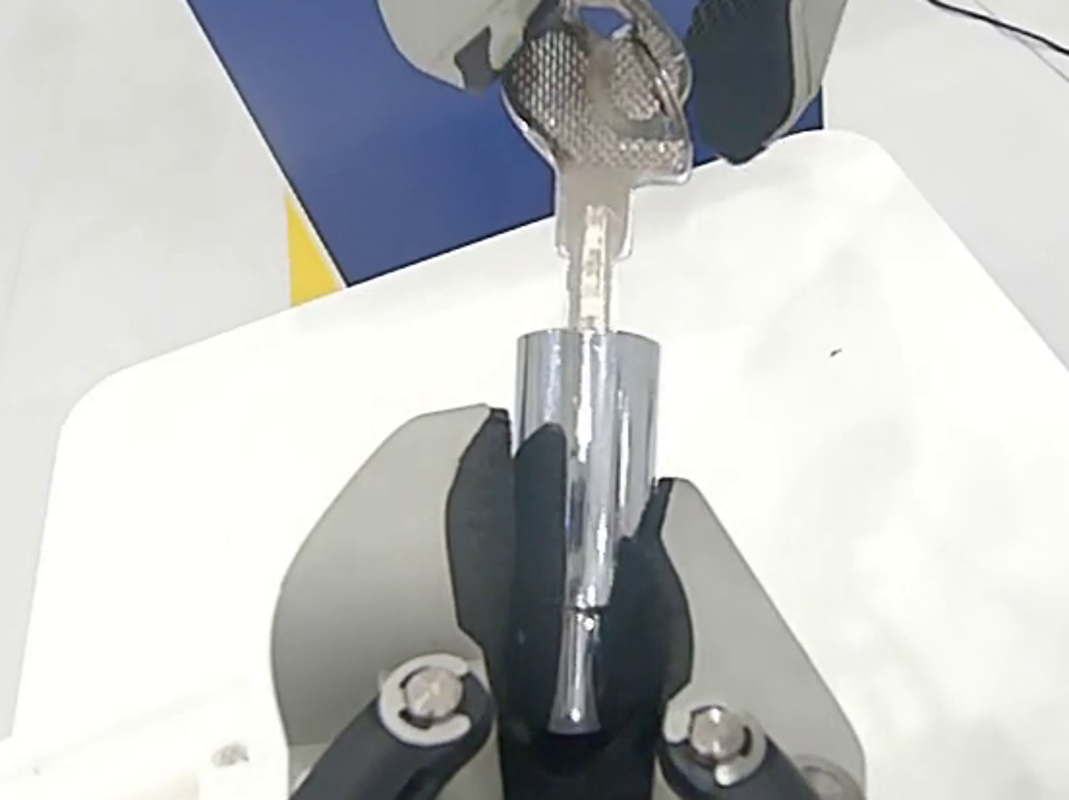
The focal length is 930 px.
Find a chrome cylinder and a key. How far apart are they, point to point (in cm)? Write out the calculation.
Chrome cylinder: pixel (598, 383), depth ≈ 11.8 cm
Key: pixel (598, 101), depth ≈ 12.9 cm
Difference across the image ≈ 4.1 cm
Depth difference = 12.9 - 11.8 = 1.1 cm
Distance = sqrt(difference across the image^2 + depth difference^2) = sqrt(4.1^2 + 1.1^2) = 4.2 cm
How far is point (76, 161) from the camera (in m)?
2.131
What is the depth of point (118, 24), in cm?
254.1
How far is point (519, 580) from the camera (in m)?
0.114
